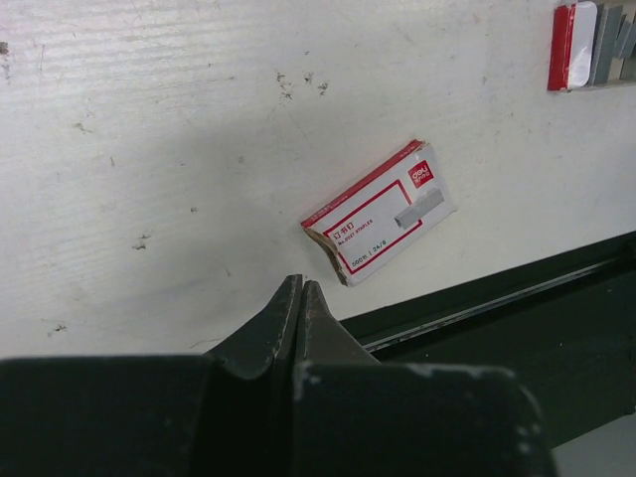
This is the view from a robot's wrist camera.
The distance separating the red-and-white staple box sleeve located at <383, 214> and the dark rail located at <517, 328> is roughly 13.7 cm.
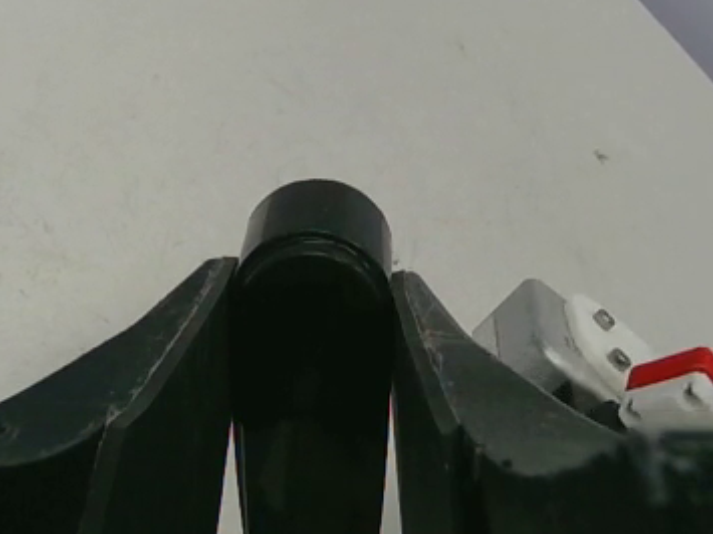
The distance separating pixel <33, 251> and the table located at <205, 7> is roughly 23.4 cm.
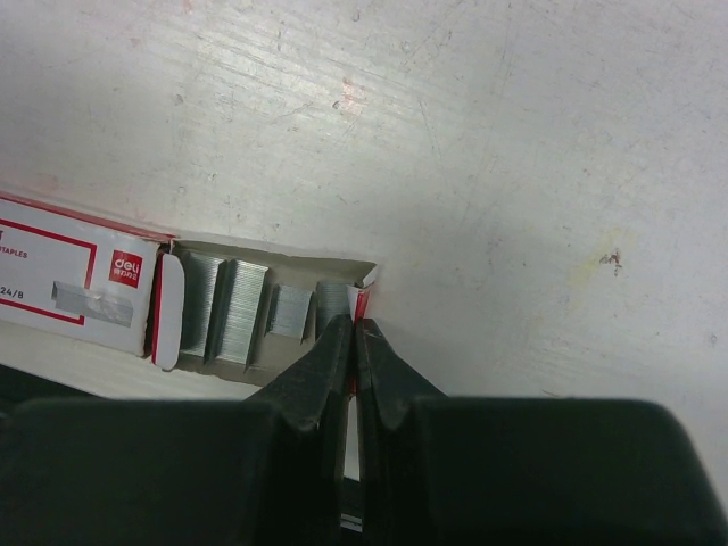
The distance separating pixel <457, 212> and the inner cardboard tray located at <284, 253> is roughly 5.7 cm.
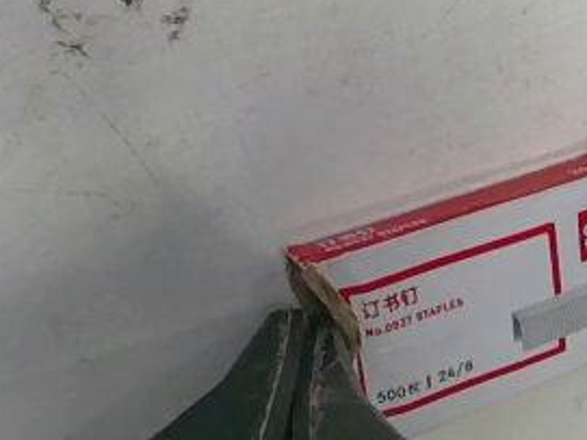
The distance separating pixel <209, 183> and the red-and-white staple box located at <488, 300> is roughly 5.4 cm.
